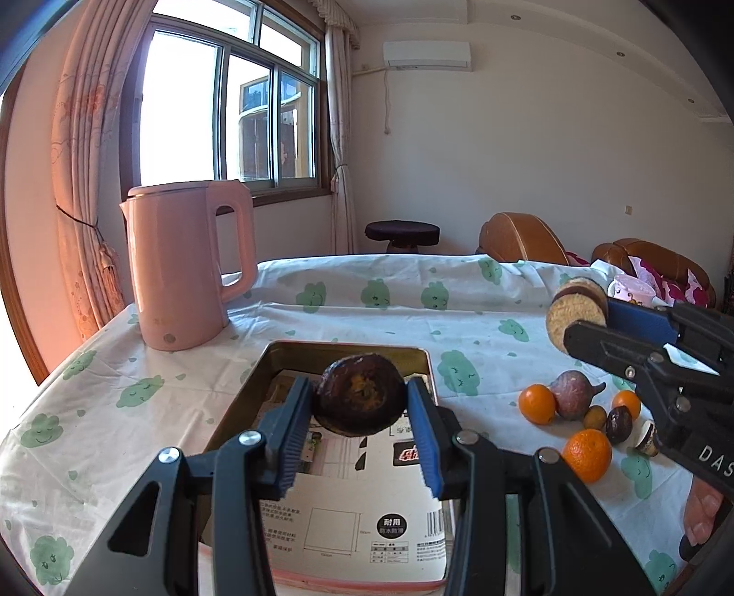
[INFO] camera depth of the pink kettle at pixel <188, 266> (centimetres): 30.1
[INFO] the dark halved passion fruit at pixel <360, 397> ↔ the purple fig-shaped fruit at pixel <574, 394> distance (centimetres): 20.9
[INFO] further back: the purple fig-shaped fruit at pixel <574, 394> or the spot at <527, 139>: spot at <527, 139>
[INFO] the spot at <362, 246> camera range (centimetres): 250.4
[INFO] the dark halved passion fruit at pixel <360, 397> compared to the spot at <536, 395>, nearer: dark halved passion fruit at pixel <360, 397>
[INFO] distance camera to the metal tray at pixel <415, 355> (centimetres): 25.0
